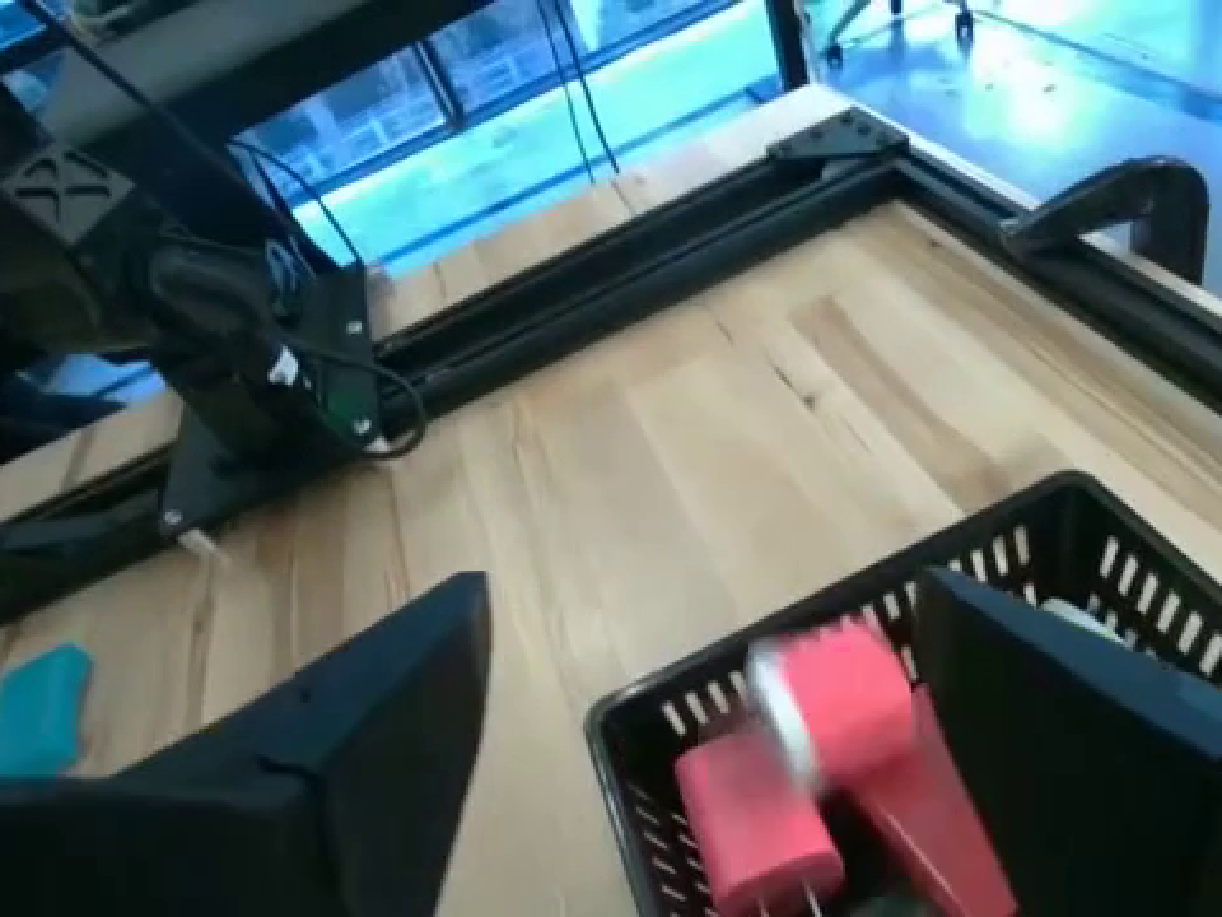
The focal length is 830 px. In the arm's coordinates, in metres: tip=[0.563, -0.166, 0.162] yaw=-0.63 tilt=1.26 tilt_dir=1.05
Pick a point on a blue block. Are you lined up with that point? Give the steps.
Blue block: at (34, 727)
Going straight down, the gripper lands: below the image
Gap right in the image: about -0.343 m
Gap up in the image: about 0.132 m
Image right, in the arm's axes = (cos(yaw), sin(yaw)) = (cos(-0.63), sin(-0.63)) = (0.808, -0.589)
Image up, in the arm's axes = (-sin(yaw), cos(yaw)) = (0.589, 0.808)
Move = gap right * image right + gap up * image up = -0.343 * (0.808, -0.589) + 0.132 * (0.589, 0.808) = (-0.199, 0.309) m
New position = tip + move = (0.563, -0.166) + (-0.199, 0.309) = (0.364, 0.143) m
Distance to move = sqrt((-0.199)^2 + 0.309^2) = 0.368 m
Lined up (within 0.02 m)? 0.368 >= 0.02, so no
